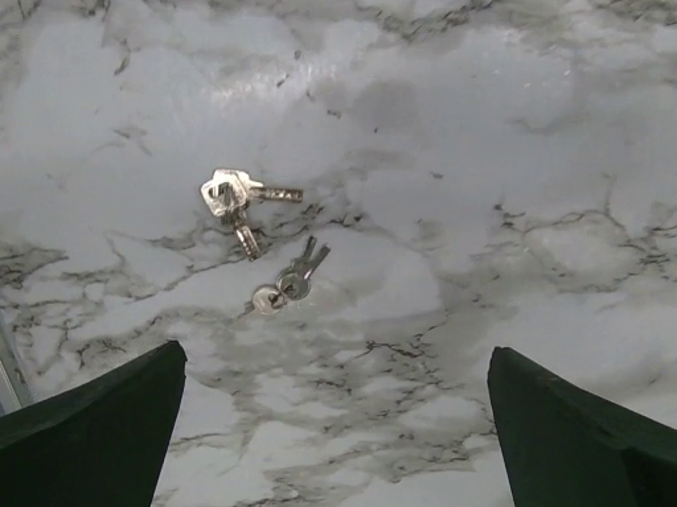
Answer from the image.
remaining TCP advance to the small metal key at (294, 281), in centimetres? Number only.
8.6
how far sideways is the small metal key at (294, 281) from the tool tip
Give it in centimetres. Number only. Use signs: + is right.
-2.5
